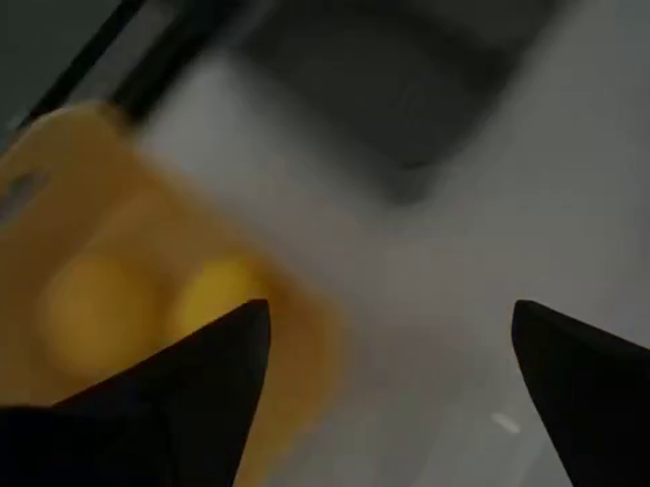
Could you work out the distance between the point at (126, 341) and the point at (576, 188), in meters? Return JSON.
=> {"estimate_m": 0.299}
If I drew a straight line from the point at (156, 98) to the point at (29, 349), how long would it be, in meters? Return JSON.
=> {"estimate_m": 0.193}
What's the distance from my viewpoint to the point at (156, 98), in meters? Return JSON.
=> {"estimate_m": 0.341}
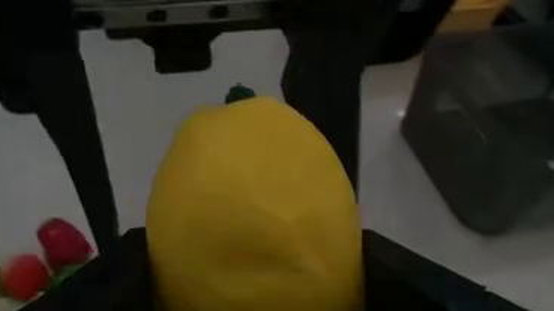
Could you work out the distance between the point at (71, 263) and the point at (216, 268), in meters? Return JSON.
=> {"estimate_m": 0.215}
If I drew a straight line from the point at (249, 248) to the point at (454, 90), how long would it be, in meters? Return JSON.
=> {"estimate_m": 0.305}
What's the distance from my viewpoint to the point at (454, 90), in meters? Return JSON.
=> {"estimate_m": 0.358}
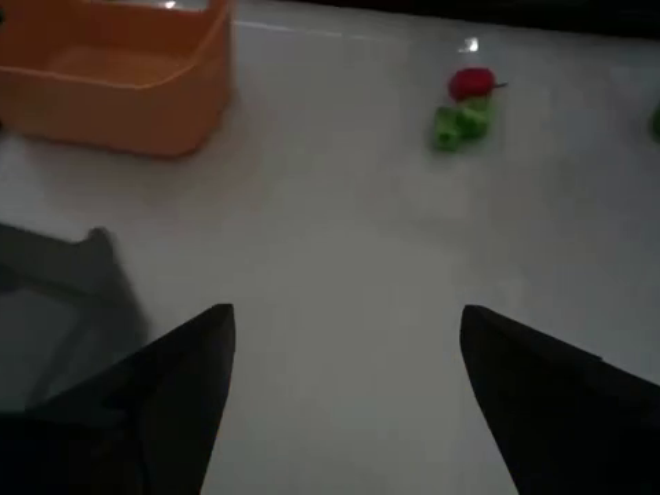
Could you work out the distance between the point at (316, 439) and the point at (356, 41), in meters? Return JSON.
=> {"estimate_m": 0.371}
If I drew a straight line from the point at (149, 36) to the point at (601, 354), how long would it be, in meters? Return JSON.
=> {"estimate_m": 0.439}
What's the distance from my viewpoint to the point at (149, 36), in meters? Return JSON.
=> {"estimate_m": 0.403}
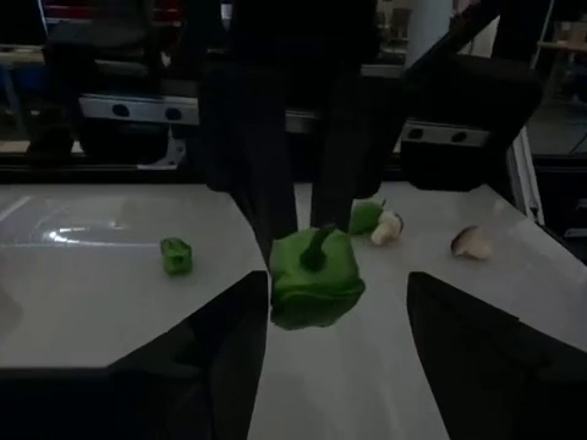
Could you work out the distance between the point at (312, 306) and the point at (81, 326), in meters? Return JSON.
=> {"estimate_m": 0.227}
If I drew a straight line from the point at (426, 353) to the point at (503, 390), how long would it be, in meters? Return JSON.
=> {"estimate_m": 0.030}
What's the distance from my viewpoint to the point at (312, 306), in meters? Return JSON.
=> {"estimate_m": 0.118}
